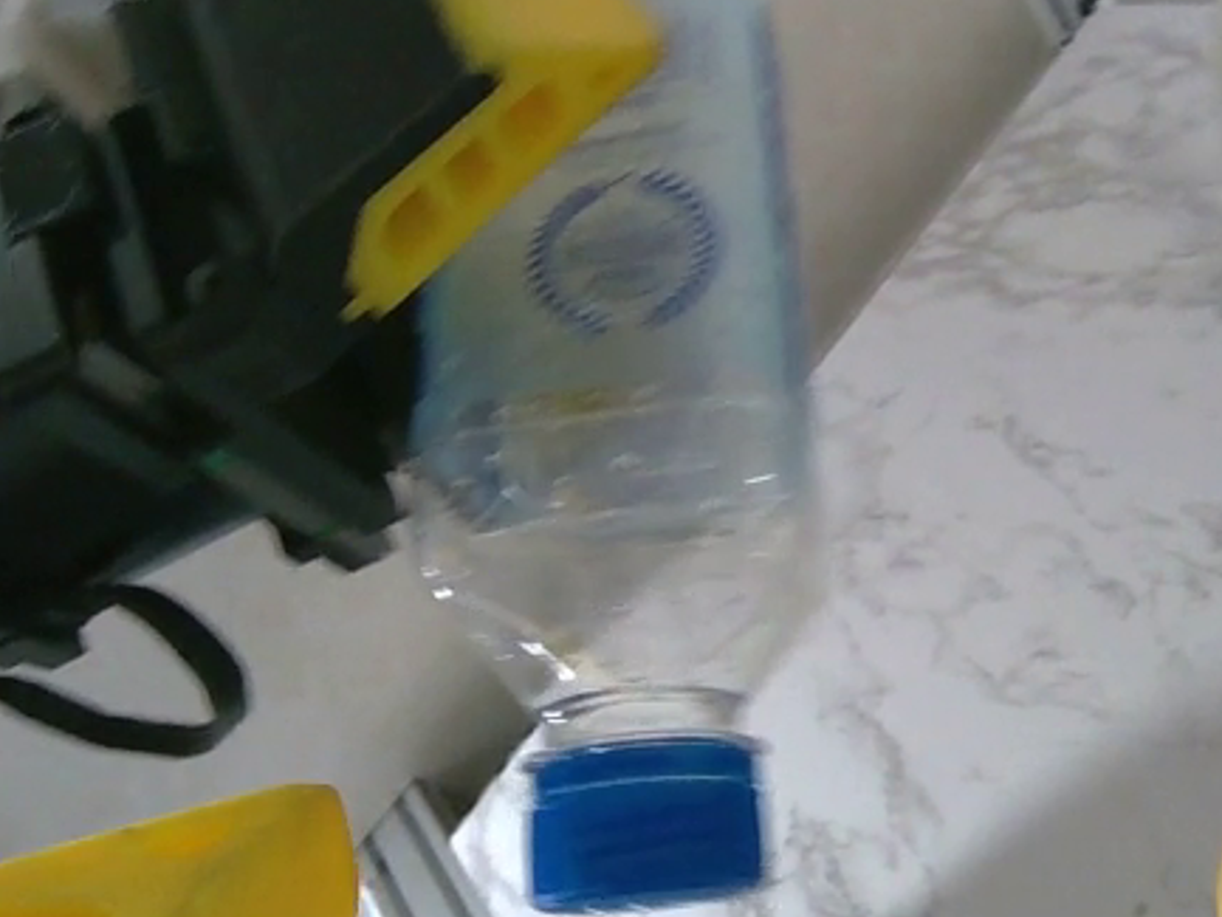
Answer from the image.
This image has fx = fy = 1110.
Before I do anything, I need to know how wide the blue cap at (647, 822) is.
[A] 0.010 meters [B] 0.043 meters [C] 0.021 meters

[C]

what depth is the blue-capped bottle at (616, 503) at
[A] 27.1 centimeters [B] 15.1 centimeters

[B]

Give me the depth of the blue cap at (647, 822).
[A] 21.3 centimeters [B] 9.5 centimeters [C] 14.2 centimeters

[C]

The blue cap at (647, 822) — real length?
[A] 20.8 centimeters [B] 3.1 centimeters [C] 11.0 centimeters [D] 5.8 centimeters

[B]

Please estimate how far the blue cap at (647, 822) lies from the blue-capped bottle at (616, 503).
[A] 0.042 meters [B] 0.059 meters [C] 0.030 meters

[A]

